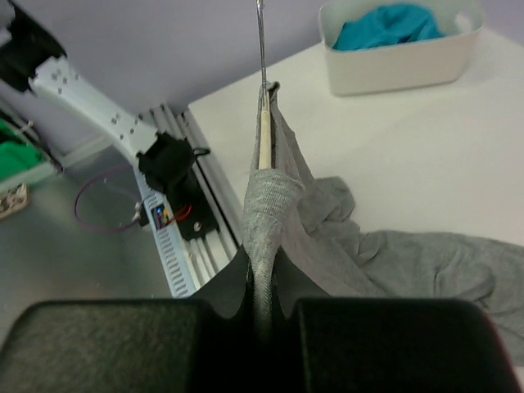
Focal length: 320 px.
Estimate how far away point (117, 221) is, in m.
0.633
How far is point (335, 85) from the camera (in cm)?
68.4
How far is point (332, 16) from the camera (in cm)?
71.3
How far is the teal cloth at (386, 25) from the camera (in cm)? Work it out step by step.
True size ≈ 18.7 cm
Edges: (341, 32), (434, 18)
Size in pixels = √((434 - 341)² + (32 - 18)²) = 94 px
Depth = focal length · true size / size in pixels = 320 · 18.7 / 94 = 63.7 cm
